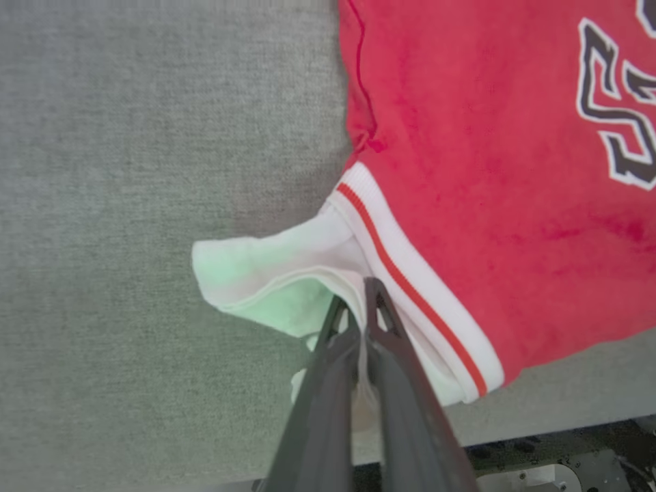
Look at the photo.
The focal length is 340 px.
* **measured depth of the point at column 597, row 188:** 4.9 in
* **range the point at column 53, row 46 to the point at column 189, row 227:** 3.2 in
* **the point at column 18, row 53 distance from viewpoint:** 4.8 in
* **d(the point at column 18, row 53, the point at column 597, row 188):** 8.9 in
* **the point at column 103, row 451–the point at column 80, row 166 distance:** 4.4 in
* **nearer item, the point at column 323, row 260 vs the point at column 103, row 451:** The point at column 323, row 260
* **the point at column 189, row 227 depth estimate:** 5.2 in
* **the point at column 80, row 166 depth:** 5.0 in
